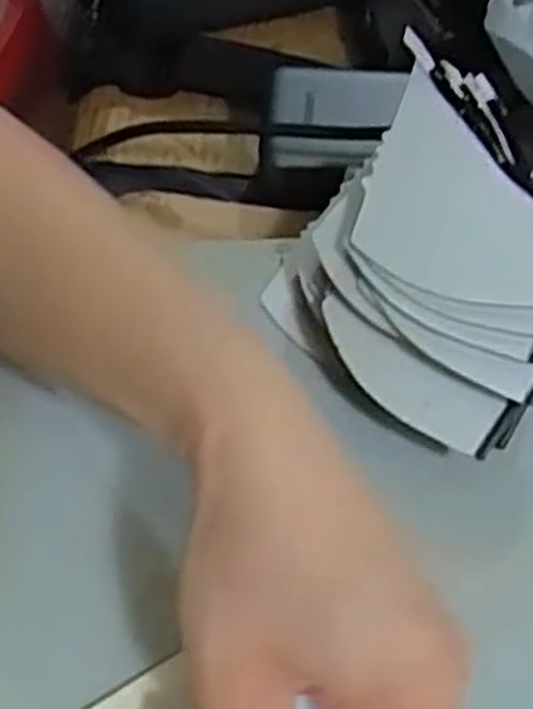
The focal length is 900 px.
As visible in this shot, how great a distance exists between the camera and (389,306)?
11.85 inches

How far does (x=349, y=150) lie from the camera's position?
37.2 cm

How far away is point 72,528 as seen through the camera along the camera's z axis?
0.320 metres

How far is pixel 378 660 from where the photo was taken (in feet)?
0.678

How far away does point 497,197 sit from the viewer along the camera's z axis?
29.5 cm

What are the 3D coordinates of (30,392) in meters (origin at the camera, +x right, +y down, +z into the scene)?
(-0.086, 0.014, 0.335)

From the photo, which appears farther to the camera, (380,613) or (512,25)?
(512,25)

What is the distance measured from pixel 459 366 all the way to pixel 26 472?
0.159 metres

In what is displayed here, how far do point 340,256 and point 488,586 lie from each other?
123mm

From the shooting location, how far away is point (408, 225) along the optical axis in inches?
11.86

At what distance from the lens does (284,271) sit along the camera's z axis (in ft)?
1.145

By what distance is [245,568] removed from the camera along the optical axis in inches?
8.47

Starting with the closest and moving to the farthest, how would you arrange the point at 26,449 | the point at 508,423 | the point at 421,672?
1. the point at 421,672
2. the point at 508,423
3. the point at 26,449

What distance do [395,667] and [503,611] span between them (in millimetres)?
95

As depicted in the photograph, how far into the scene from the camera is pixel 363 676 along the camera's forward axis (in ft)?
0.676

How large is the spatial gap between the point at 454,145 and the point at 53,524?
0.191 m

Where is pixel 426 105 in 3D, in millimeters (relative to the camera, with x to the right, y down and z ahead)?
(55, -85, 312)

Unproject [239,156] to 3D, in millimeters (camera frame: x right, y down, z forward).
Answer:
(-12, -92, 429)

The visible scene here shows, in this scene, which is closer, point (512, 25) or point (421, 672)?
point (421, 672)

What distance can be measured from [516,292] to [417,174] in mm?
54

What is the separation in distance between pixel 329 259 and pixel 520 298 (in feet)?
0.226

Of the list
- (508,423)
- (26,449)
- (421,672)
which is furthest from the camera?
(26,449)

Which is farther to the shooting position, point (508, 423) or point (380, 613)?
point (508, 423)
